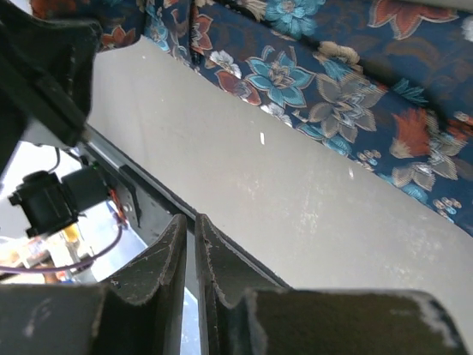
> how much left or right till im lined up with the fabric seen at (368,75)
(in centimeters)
7.5 centimeters right
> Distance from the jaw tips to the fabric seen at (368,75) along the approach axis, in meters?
0.041 meters
